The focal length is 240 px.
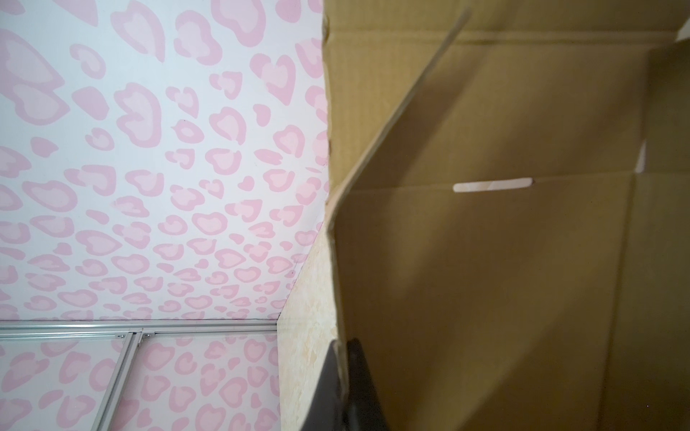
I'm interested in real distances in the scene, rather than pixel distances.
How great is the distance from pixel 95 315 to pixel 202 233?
40.7cm

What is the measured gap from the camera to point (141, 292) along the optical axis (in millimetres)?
640

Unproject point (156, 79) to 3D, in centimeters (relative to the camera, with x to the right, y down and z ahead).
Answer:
(-28.9, -19.9, 37.4)

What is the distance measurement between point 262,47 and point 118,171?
0.342 metres

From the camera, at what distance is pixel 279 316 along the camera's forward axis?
2.613ft

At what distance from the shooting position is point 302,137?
1.566 feet

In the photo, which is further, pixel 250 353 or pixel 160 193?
pixel 250 353

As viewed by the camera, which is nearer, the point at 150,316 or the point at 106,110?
the point at 106,110

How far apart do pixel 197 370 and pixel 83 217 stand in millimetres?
481

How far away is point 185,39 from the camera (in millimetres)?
352

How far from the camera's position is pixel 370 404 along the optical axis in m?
0.063

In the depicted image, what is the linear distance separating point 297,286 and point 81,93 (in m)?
0.545

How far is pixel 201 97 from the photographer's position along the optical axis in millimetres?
401

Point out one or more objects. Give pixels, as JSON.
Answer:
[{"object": "narrow slit", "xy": [492, 185]}]

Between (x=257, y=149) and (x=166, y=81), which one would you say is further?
(x=257, y=149)

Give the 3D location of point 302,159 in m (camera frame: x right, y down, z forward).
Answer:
(-0.085, -0.112, 0.506)

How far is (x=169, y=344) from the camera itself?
2.345 ft

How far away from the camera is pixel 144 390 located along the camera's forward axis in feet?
2.054
